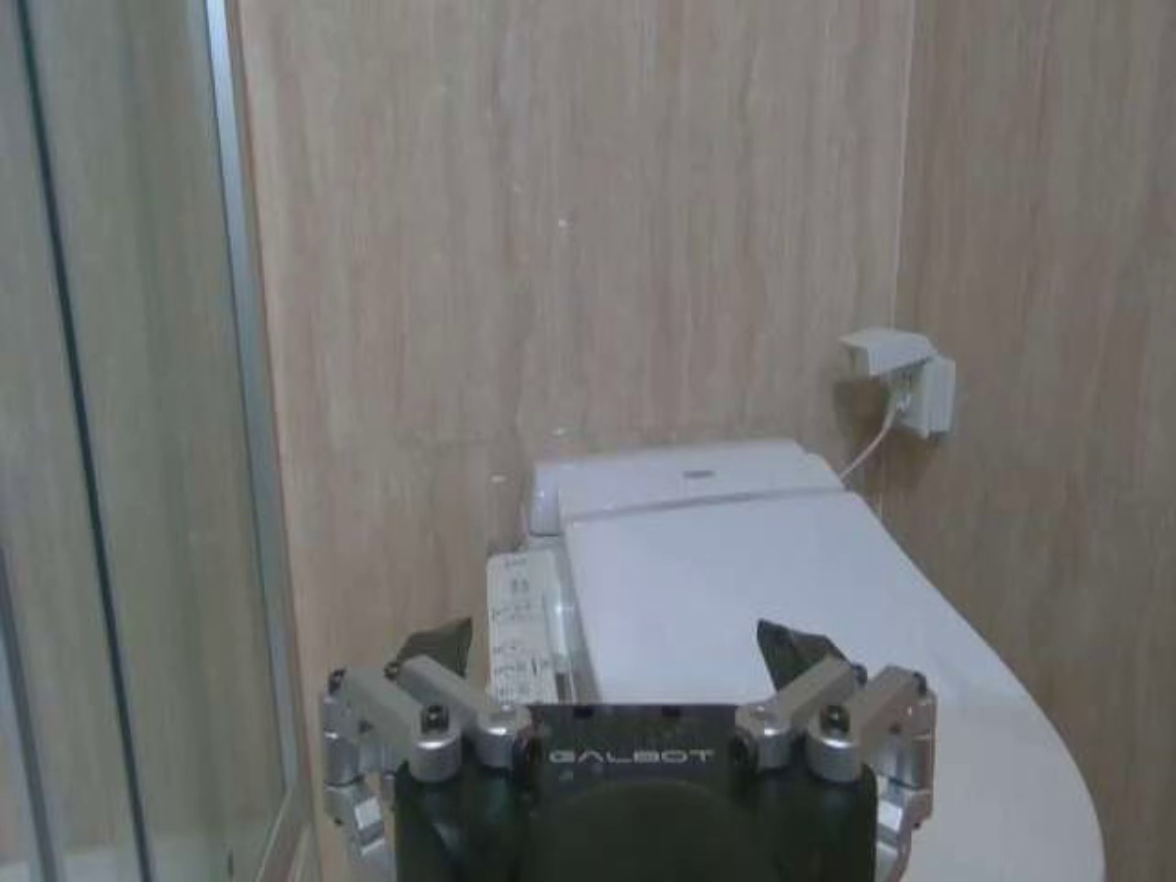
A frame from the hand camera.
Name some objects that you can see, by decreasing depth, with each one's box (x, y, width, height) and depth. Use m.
- white electrical outlet: [897, 355, 59, 84], 0.971 m
- white toilet: [489, 441, 615, 441], 0.653 m
- glass shower door: [0, 0, 307, 882], 0.595 m

